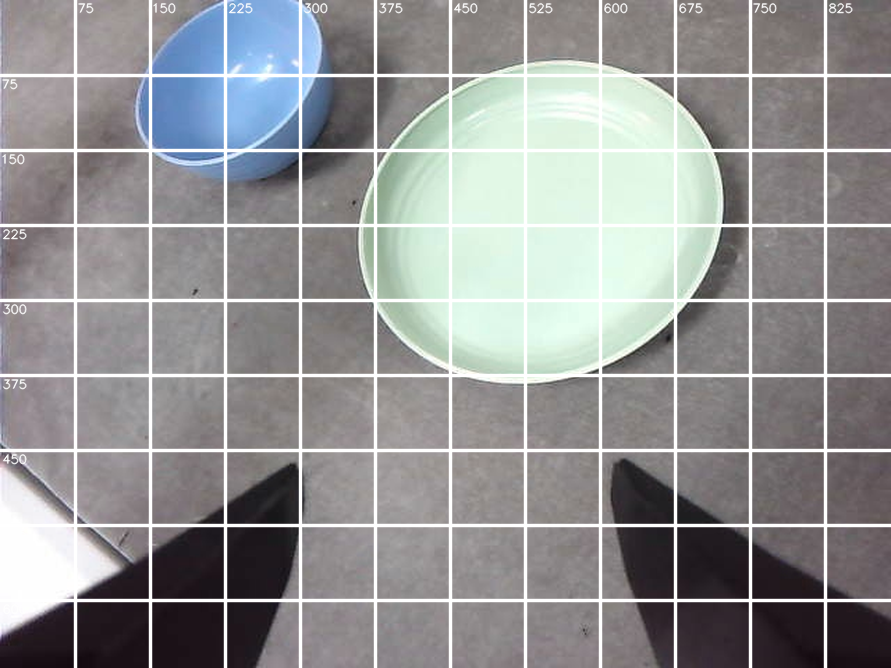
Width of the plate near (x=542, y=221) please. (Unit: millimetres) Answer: I'd estimate 198 mm.
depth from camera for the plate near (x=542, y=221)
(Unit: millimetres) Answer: 365 mm from the camera.
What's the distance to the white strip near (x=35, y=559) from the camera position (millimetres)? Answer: Roughly 381 mm.
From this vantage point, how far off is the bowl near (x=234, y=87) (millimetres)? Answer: Roughly 461 mm from the viewpoint.
